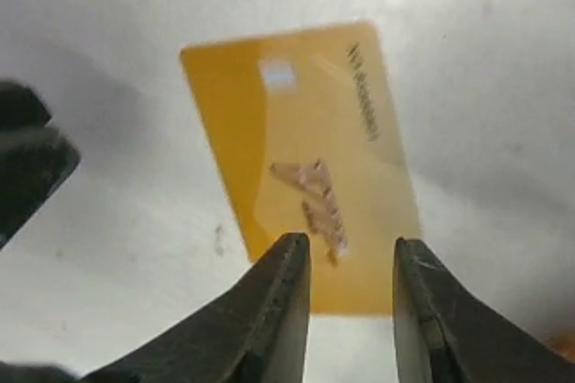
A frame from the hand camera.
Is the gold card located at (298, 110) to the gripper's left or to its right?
Left
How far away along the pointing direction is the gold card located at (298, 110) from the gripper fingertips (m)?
0.043 meters
